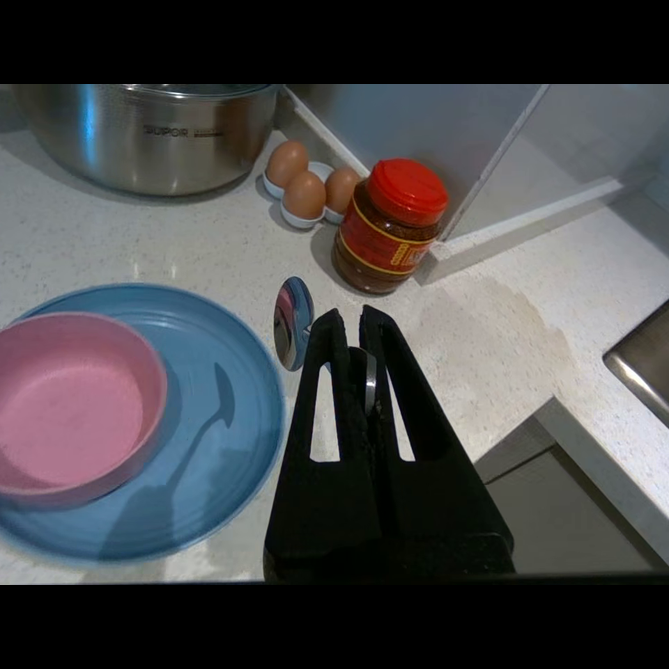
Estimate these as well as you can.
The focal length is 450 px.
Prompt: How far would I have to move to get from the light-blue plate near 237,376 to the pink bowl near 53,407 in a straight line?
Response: About 12.7 cm.

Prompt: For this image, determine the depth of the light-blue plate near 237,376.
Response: Maybe 35.3 cm.

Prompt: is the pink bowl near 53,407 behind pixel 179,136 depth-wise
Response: No

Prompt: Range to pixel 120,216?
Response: It's about 42.1 cm away.

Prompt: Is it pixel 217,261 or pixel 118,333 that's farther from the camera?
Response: I'd go with pixel 217,261.

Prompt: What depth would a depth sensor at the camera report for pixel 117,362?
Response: 31.2 cm or so.

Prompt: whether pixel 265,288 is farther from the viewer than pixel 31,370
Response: Yes

